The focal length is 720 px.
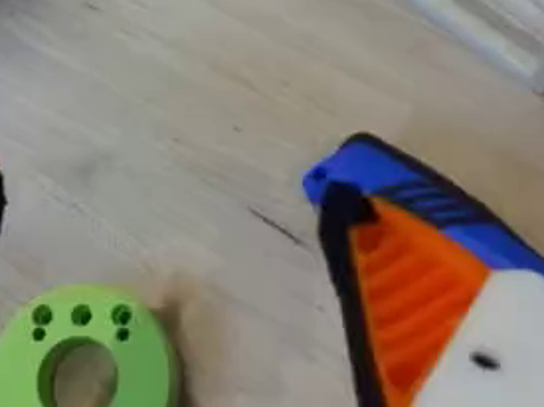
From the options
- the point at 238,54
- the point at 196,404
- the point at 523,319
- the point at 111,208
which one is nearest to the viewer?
the point at 523,319

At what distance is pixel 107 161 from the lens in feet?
1.243

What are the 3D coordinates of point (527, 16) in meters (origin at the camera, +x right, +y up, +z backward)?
(0.122, 0.092, -0.374)

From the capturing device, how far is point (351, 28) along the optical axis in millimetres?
402

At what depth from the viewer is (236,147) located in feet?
1.245

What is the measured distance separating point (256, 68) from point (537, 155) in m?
0.144

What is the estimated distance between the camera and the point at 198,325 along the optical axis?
1.141ft

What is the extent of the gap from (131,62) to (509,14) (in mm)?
197

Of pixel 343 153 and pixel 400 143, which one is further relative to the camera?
pixel 400 143

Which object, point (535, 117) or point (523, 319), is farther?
point (535, 117)

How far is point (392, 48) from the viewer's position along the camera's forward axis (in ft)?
1.302

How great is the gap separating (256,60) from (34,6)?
141mm

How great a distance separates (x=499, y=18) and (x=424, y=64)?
0.043m

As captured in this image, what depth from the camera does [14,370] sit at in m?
0.324

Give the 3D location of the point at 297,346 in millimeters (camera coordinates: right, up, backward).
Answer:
(10, -65, -344)

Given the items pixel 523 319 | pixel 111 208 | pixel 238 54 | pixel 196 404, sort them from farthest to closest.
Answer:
pixel 238 54 → pixel 111 208 → pixel 196 404 → pixel 523 319

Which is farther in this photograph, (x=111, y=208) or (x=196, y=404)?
(x=111, y=208)

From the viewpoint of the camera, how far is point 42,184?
1.231ft

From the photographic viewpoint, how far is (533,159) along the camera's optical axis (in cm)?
37.3

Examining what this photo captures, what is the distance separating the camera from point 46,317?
341 mm

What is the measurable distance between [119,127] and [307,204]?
0.358ft

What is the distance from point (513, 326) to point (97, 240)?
256 mm

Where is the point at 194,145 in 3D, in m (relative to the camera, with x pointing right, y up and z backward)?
(-0.041, 0.031, -0.381)
